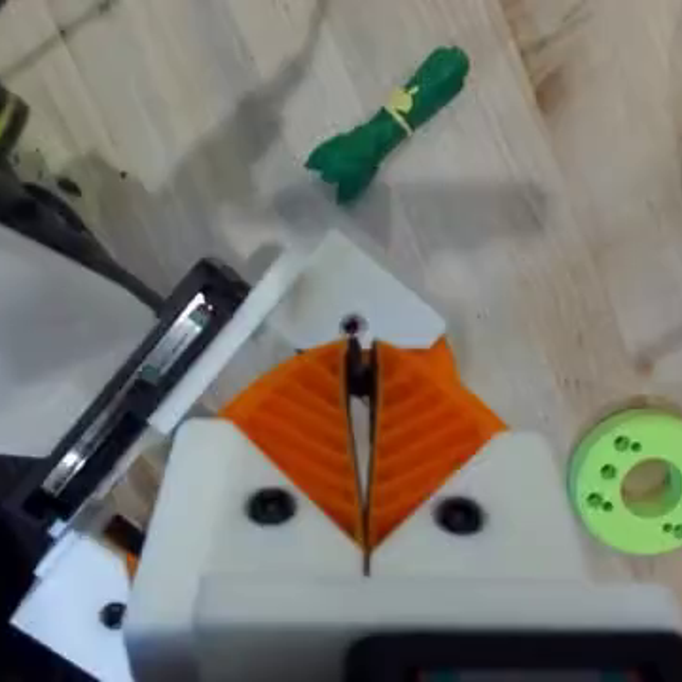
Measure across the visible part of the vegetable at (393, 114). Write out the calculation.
Real size ≈ 9.8 cm
Endpoints: (327, 181), (460, 48)
Size in the image = √((460 - 327)² + (181 - 48)²) = 188 px
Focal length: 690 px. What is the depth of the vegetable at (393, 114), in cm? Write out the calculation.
Distance from the camera = focal length · real size / size in the image = 690 · 9.8 / 188 = 36.0 cm
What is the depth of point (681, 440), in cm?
40.7
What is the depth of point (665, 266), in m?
0.408
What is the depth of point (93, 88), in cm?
38.5
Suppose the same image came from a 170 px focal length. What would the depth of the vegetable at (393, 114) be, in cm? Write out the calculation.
Distance from the camera = focal length · real size / size in the image = 170 · 9.8 / 188 = 8.9 cm
